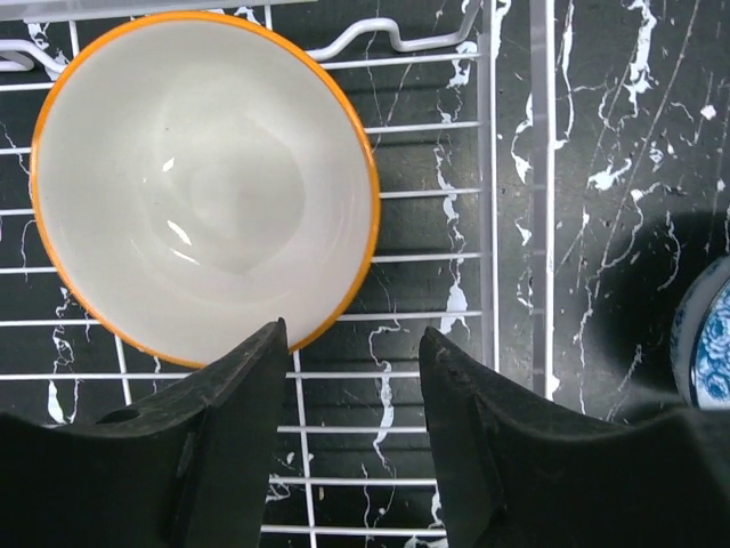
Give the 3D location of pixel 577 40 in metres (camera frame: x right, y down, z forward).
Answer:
(0.106, -0.113, 0.212)

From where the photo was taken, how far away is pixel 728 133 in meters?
0.214

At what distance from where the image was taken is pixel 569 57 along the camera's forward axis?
0.213 m

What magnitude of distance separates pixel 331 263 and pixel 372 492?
0.572 ft

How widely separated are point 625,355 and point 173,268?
0.226m

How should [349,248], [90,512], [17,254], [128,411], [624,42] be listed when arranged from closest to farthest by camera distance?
[90,512] → [128,411] → [349,248] → [624,42] → [17,254]

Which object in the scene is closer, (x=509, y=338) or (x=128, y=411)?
(x=128, y=411)

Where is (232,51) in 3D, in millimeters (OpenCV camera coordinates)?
(-37, -67, 132)

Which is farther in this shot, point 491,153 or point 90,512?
point 491,153

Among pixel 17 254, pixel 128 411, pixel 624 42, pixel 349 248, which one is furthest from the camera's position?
pixel 17 254

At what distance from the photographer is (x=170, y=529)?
0.065m

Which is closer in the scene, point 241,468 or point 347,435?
point 241,468

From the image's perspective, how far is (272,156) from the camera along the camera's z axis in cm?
15.8

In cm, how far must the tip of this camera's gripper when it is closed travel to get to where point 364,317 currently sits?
9.4

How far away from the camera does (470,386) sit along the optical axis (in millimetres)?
91

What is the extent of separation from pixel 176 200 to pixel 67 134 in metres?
0.038

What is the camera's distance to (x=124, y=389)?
10.27 inches

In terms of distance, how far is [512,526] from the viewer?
0.065 m

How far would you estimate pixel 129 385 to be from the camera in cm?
26.0

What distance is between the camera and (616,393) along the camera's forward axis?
238mm

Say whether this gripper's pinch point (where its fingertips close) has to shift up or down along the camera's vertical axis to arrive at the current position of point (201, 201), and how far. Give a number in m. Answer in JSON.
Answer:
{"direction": "up", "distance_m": 0.046}

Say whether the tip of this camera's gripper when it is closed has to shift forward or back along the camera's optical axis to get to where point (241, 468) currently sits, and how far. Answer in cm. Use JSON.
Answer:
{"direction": "back", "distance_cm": 5.7}

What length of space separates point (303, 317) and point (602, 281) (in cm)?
16.7

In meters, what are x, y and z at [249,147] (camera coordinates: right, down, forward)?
(-0.038, -0.045, 0.157)

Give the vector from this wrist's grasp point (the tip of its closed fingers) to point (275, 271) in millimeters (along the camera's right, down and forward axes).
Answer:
(-27, -21, 11)

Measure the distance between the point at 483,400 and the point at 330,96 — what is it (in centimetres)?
9.3

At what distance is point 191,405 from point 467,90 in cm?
19.9
